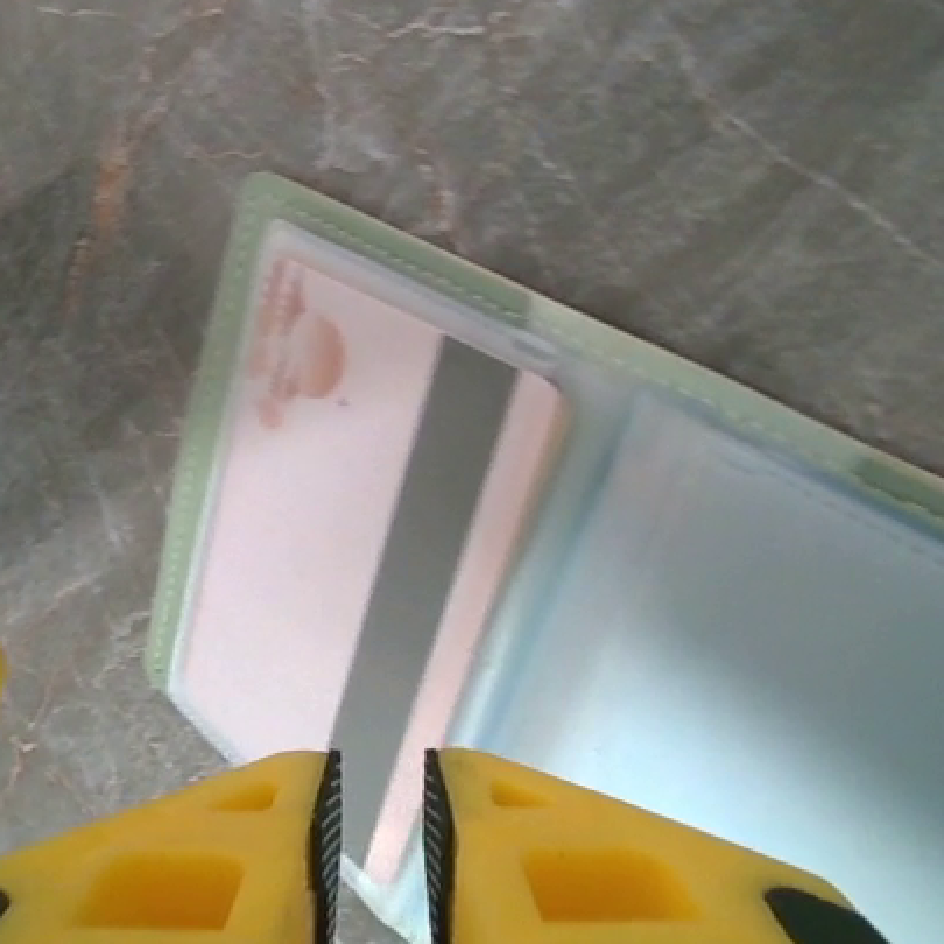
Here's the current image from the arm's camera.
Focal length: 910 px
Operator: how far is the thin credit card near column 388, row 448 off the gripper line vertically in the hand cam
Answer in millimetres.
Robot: up: 11mm
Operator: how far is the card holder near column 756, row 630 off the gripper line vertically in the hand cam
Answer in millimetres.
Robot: up: 7mm
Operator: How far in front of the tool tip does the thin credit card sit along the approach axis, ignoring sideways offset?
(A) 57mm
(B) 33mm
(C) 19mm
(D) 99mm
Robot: A
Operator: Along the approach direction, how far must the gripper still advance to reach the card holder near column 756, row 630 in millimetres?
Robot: 18mm
